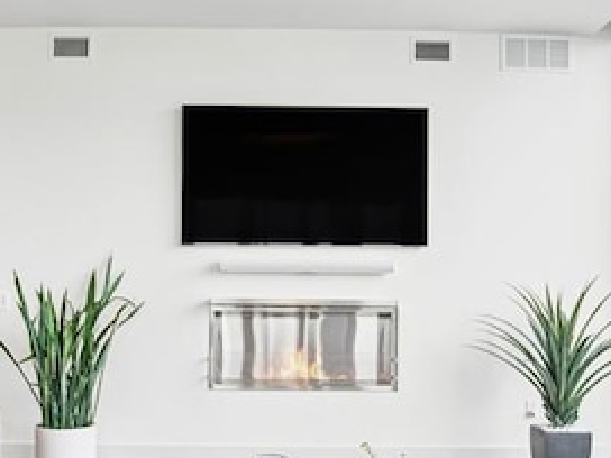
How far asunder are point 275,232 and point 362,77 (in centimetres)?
114

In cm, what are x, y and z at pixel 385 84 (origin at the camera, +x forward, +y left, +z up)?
(510, -51, 91)

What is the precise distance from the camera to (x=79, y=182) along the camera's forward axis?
495 cm

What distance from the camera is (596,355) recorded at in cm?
457

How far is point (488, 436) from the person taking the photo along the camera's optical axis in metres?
4.90

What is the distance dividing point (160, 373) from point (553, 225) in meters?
2.71

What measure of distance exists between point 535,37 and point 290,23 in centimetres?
158

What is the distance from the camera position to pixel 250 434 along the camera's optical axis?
15.9 ft

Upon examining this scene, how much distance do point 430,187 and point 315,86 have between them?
0.98m

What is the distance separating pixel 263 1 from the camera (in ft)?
15.2

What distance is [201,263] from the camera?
16.2 feet

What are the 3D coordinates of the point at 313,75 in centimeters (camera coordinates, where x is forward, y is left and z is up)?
(509, -4, 97)

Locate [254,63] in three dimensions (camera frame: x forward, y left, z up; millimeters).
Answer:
(5069, 329, 1040)

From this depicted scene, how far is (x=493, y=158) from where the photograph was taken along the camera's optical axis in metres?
5.10

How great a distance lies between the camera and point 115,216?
4.94 m

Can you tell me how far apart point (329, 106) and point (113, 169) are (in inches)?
56.6

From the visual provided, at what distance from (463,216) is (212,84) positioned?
183 cm

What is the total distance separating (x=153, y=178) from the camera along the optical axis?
4.98 meters
